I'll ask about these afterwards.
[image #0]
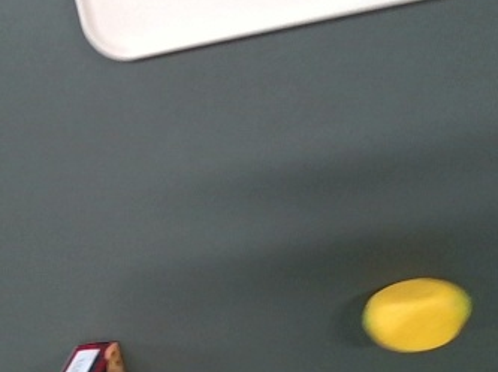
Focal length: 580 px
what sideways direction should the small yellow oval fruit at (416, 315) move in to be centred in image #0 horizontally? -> left
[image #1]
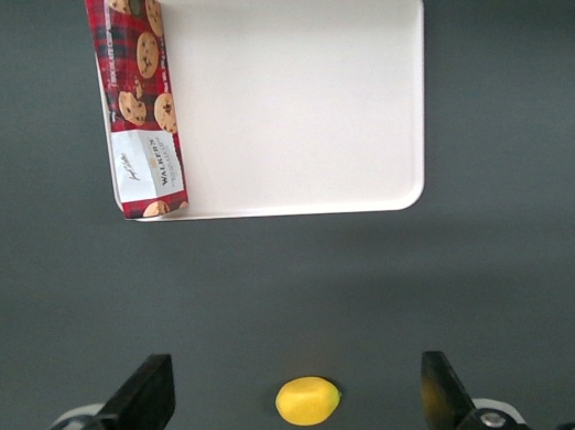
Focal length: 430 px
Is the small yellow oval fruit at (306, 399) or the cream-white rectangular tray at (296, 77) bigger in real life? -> the cream-white rectangular tray
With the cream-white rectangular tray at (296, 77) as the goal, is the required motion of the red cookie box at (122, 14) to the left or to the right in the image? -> right
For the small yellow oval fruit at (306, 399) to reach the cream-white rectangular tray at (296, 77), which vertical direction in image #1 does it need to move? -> up
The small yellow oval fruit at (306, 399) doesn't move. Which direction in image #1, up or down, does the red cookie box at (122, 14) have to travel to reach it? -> down
